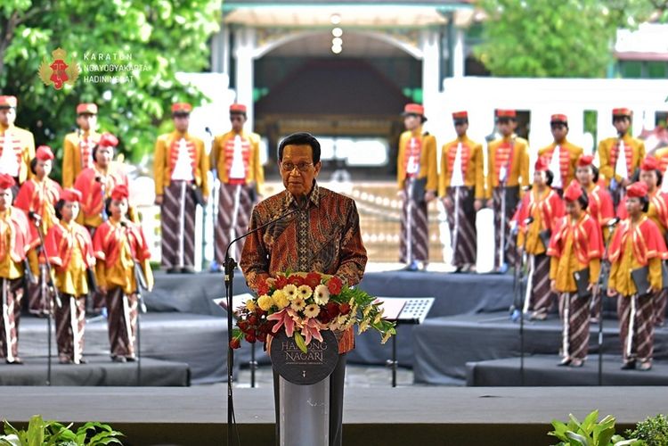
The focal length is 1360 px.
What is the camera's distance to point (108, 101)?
13.5 metres

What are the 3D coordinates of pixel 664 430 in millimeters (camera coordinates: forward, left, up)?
(5262, -1279, -800)

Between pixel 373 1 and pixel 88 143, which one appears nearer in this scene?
pixel 88 143

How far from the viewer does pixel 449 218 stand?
12.8 meters

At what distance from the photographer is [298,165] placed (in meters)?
4.77

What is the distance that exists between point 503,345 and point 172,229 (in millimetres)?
3421

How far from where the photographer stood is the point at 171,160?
40.7 ft

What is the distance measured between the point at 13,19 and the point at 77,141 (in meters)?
1.81

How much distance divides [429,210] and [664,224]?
8748 millimetres

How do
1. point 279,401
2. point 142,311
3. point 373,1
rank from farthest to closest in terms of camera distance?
1. point 373,1
2. point 142,311
3. point 279,401

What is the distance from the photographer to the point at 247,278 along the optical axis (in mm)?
4891

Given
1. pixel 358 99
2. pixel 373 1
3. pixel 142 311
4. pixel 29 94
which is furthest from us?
pixel 358 99

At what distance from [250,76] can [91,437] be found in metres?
14.6

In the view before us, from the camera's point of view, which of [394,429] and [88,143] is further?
[88,143]

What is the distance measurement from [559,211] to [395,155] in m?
13.4

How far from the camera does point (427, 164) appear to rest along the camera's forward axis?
42.1ft

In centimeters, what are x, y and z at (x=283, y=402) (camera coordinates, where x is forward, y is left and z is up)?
(475, 18, -63)

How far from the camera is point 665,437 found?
5215 mm

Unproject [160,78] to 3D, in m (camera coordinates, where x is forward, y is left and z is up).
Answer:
(13.45, 1.71, 1.42)

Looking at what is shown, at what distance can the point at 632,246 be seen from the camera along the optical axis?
959 centimetres

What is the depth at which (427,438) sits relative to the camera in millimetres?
5410

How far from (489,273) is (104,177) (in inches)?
147
